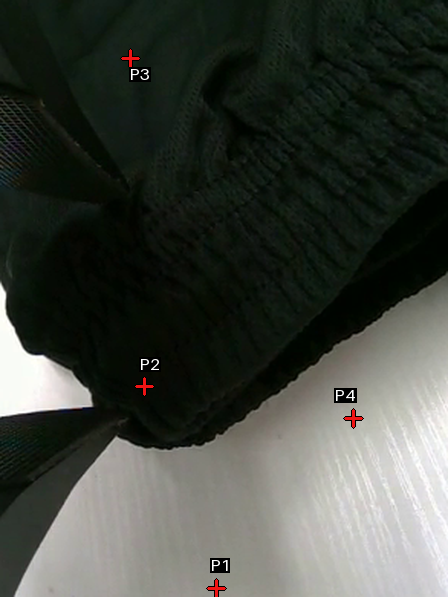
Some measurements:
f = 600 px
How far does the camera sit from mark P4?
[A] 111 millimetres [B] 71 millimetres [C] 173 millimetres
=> C
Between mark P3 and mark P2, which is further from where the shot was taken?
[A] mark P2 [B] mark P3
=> B
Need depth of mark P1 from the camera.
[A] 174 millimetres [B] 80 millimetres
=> A
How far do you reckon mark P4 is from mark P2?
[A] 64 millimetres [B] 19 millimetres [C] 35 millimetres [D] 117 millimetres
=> A
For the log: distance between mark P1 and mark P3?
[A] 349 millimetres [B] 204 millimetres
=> B
